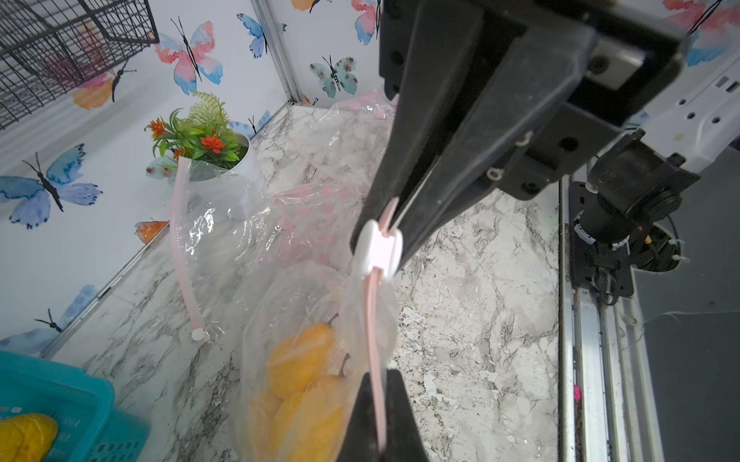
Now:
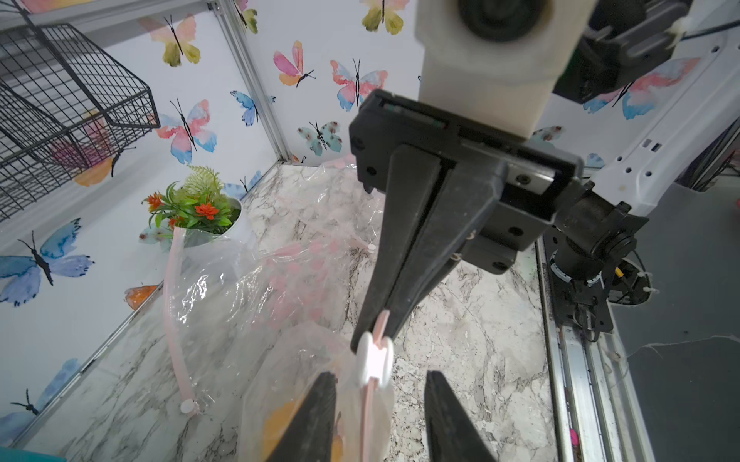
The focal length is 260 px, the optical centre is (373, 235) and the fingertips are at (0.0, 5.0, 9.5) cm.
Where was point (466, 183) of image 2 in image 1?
[539, 55]
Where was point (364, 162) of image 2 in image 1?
[390, 43]
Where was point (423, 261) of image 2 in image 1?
[464, 155]
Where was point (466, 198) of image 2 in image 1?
[535, 76]
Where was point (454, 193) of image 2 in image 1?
[520, 68]
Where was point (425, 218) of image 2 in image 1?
[474, 99]
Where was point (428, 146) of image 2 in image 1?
[489, 3]
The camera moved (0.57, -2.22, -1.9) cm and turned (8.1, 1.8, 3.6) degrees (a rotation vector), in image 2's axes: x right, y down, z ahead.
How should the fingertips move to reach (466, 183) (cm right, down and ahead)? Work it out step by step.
In image 1: (539, 55)
Lens distortion: small
Corrected for the turn = (539, 55) rotated by (-8.1, -1.8, -3.6) degrees = (505, 99)
Parallax in y = 99 − 183 = -84 px
Pixels from centre = 99 − 235 = -136 px
Depth = (focal length × move down − pixels from centre × move ahead) / parallax = (260 × (-2.22) − (-136) × (-1.9)) / (-84) = (-577.2 − 258.4) / (-84) = -835.6 / (-84) = 9.9 cm
Right of the camera = (x − centre x) × depth / focal length = (466 − 373) × 9.9 / 260 = 3.5 cm
Down from the camera = (y − centre y) × depth / focal length = (183 − 235) × 9.9 / 260 = -2.0 cm
Offset = (right, down, depth) − fingertips = (3.5, -2.0, 9.9) − (0.0, 5.0, 9.5) = (3.5, -7.0, 0.4) cm
Between the fingers? no
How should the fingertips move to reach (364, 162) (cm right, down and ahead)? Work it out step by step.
In image 1: (390, 43)
Lens distortion: small
Corrected for the turn = (390, 43) rotated by (-8.1, -1.8, -3.6) degrees = (371, 94)
Parallax in y = 94 − 162 = -68 px
Pixels from centre = 94 − 235 = -141 px
Depth = (focal length × move down − pixels from centre × move ahead) / parallax = (260 × (-2.22) − (-141) × (-1.9)) / (-68) = (-577.2 − 267.9) / (-68) = -845.1 / (-68) = 12.4 cm
Right of the camera ≈ -0.4 cm
Down from the camera ≈ -3.3 cm
Offset = (right, down, depth) − fingertips = (-0.4, -3.3, 12.4) − (0.0, 5.0, 9.5) = (-0.4, -8.3, 2.9) cm
Between the fingers? no
